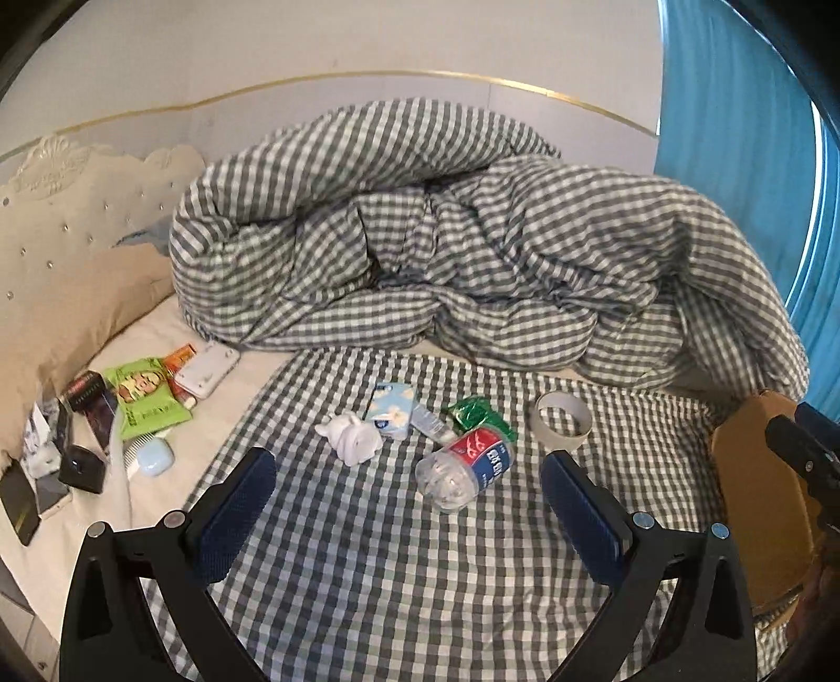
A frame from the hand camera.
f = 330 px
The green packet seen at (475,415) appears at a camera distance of 0.381 m.
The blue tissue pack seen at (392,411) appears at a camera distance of 0.379 m.
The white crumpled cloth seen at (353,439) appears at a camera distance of 0.325 m.
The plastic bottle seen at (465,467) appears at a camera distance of 0.280 m.
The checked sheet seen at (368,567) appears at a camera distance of 0.246 m.
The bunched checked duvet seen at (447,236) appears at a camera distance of 0.428 m.
